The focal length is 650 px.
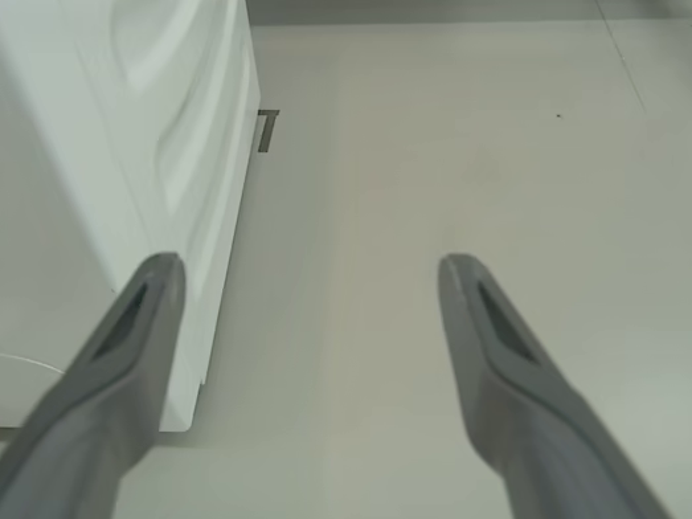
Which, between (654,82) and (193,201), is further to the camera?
(654,82)

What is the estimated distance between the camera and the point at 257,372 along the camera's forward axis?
0.538 m

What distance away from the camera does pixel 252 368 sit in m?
0.540

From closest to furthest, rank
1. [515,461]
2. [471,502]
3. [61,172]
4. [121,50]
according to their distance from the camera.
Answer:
[515,461] → [61,172] → [121,50] → [471,502]

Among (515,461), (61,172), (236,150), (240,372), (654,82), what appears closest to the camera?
(515,461)

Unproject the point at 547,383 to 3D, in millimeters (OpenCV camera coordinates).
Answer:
(26, 16, 88)

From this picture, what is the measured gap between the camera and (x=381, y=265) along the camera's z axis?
617mm

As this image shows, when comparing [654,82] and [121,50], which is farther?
[654,82]

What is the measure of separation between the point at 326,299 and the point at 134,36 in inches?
11.57

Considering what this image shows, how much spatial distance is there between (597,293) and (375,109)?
1.152 ft

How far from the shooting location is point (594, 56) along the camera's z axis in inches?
33.06

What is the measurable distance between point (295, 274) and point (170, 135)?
0.698ft

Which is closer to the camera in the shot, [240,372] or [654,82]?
[240,372]

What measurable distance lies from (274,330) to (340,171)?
8.84 inches

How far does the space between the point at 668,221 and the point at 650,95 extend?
0.689ft

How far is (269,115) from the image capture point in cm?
79.5

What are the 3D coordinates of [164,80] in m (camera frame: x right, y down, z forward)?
(-0.122, -0.119, 0.420)

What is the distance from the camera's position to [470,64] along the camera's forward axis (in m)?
0.849

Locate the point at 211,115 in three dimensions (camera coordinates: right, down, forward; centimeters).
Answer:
(-11.8, -12.3, 54.4)

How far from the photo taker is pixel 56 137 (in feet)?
0.910

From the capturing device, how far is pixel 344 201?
681mm

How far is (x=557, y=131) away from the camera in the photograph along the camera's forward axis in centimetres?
74.2
